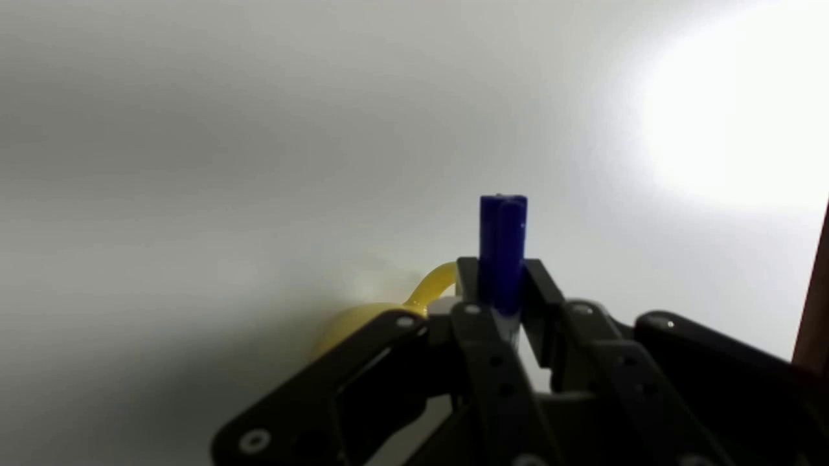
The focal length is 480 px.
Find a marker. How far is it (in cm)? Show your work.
Position in the image: (502, 240)
Endpoints: (479, 268), (521, 270)
Apparent span = √((521 − 479)² + (270 − 268)²) = 42 px
Physical span ≈ 1.3 cm
Distance = focal length × physical span ÷ apparent span = 480 × 1.3 ÷ 42 = 14.9 cm
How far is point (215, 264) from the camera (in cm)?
25.1
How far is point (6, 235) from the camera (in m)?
0.21
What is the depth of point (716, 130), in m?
0.44
